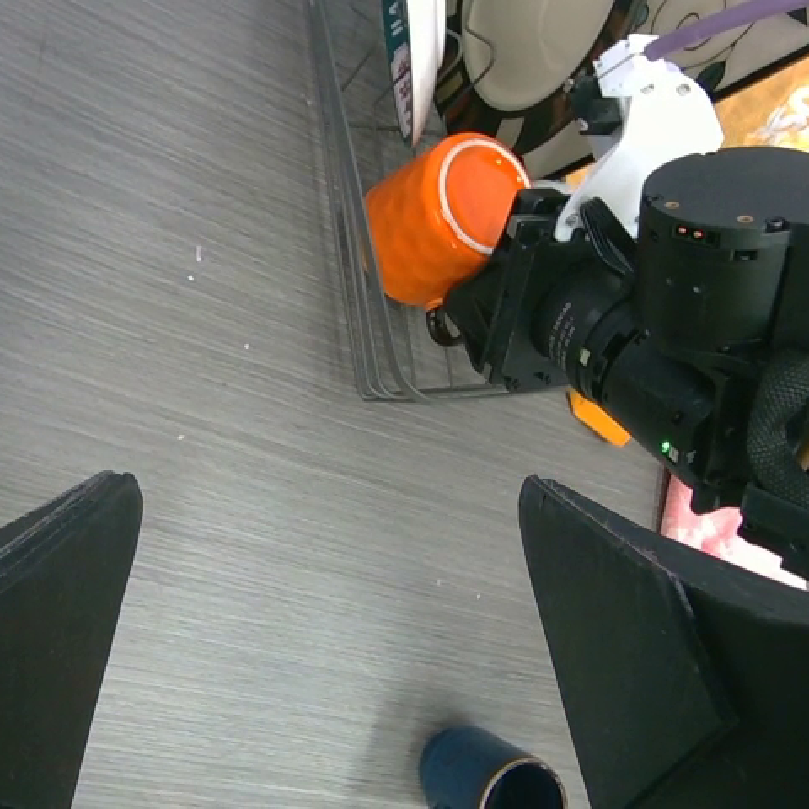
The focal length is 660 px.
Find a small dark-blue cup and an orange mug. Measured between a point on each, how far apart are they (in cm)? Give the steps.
Small dark-blue cup: at (471, 771), depth ≈ 39.0 cm
Orange mug: at (437, 214), depth ≈ 37.0 cm
Offset in the image plane ≈ 32.5 cm
Depth offset = 39.0 - 37.0 = 2.0 cm
Straight-line distance = √(offset in the image plane² + depth offset²) = √(32.5² + 2.0²) = 32.6 cm
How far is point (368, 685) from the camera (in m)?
0.433
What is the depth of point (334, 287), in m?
0.461
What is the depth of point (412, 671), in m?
0.447
